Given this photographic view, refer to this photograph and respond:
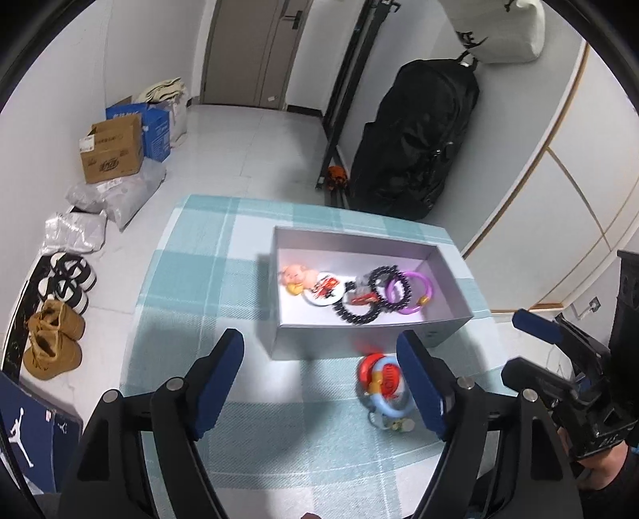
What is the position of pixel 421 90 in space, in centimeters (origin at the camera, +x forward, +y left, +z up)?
(36.3, -20.8, 36.8)

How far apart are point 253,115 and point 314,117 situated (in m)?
0.631

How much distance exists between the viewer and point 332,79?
5.828 ft

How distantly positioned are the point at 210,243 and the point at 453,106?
1.570ft

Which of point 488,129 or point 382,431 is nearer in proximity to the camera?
point 382,431

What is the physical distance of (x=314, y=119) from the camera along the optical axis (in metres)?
2.011

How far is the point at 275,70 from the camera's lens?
1.651 meters

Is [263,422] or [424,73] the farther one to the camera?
[424,73]

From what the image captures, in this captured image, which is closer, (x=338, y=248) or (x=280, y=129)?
(x=338, y=248)

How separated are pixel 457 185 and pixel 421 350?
1.707 ft

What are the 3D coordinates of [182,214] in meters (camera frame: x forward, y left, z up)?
(0.269, 0.170, 0.072)

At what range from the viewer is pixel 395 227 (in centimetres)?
36.9

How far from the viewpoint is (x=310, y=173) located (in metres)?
1.262

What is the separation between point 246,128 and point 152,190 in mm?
976

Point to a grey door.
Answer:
(255, 52)

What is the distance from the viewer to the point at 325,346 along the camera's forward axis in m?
0.183

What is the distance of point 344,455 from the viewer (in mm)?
153

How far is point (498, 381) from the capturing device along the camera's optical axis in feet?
0.737
